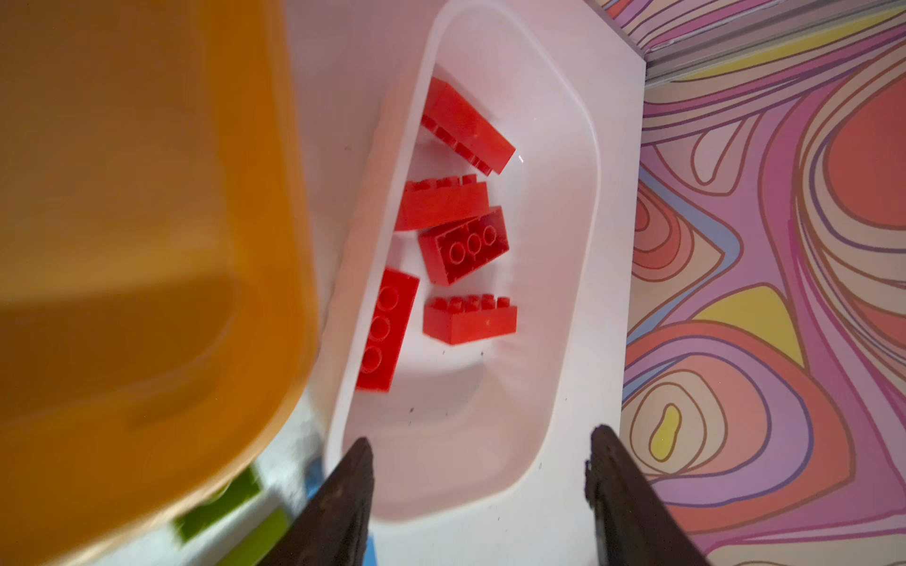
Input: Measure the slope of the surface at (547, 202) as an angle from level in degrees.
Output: 82
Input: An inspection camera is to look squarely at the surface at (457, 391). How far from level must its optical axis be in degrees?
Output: 88
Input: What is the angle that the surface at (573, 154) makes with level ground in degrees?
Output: 81
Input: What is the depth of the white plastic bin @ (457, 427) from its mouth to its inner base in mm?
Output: 64
